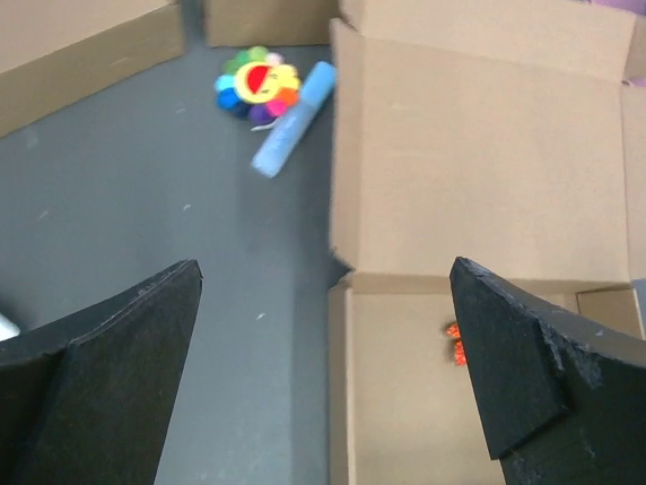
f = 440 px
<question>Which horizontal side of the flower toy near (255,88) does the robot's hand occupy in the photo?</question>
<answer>right</answer>
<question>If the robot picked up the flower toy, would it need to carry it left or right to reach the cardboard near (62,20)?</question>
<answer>left</answer>
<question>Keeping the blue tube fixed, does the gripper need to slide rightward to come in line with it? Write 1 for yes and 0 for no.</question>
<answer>0</answer>
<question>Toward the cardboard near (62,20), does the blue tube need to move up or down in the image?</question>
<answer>up</answer>
